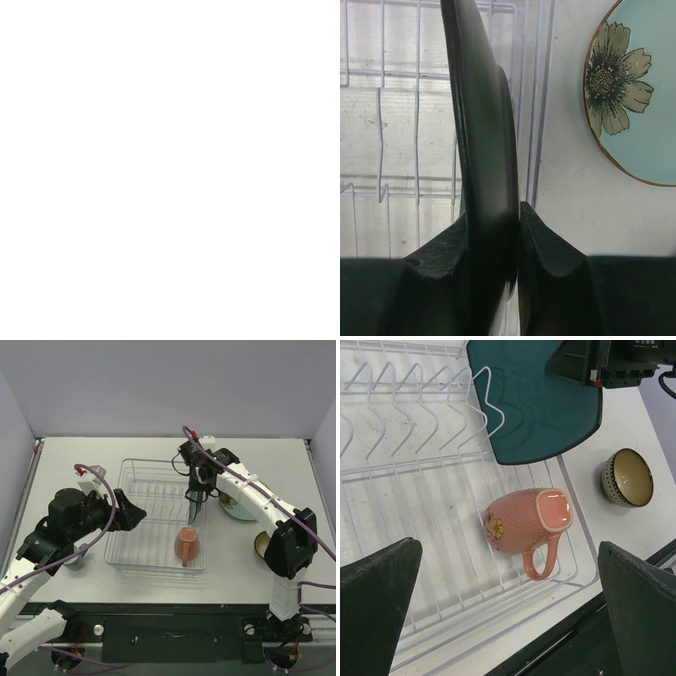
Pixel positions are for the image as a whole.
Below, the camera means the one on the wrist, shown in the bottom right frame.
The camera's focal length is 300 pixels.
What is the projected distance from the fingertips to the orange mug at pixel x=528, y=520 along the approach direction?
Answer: 12.5 centimeters
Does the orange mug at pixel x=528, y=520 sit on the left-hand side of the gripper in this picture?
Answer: no
